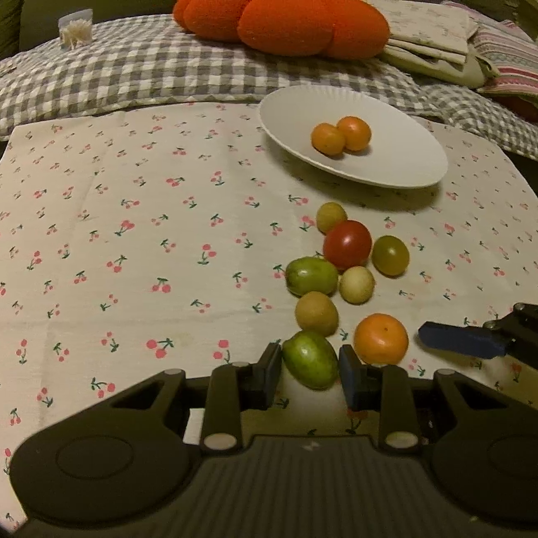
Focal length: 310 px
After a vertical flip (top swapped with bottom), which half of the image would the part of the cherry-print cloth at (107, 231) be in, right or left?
Left
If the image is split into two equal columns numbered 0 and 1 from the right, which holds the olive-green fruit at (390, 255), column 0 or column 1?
Column 0
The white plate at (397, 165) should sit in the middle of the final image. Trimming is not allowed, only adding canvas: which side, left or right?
Right
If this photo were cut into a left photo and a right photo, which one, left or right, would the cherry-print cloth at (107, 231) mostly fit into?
Left
